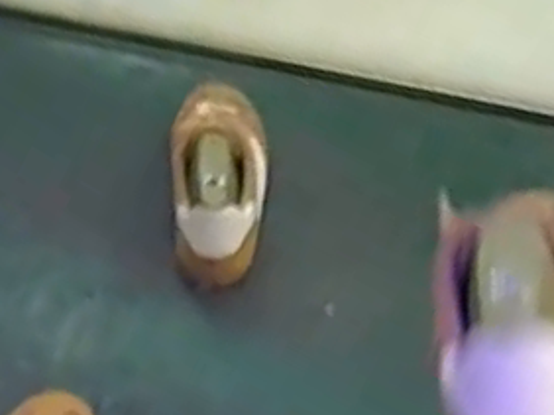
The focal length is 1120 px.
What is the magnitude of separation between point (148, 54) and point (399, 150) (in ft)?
1.150

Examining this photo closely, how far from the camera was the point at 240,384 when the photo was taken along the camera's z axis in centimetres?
89.5

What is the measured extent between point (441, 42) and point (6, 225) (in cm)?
52.1

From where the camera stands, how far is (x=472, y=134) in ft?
3.482

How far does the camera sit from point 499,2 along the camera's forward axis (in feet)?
4.134

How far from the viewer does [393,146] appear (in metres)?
1.069

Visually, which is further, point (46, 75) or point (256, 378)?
point (46, 75)

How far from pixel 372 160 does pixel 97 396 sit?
361 millimetres

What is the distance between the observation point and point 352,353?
3.037 ft

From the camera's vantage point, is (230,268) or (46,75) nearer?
(230,268)

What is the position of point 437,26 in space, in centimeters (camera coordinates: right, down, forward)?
(16.9, -19.3, 126.4)

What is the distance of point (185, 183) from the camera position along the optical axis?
95.6cm

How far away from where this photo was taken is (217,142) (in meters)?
0.968

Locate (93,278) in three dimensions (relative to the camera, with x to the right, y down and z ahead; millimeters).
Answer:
(-159, 61, 966)

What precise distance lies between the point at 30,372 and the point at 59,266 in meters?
0.137

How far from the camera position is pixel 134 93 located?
3.937 ft

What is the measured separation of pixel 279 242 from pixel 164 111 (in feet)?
0.790

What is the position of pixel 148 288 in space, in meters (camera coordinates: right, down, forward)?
(-0.111, 0.069, 0.968)

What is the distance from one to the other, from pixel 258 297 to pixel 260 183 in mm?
101

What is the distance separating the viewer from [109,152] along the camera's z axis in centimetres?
109.6
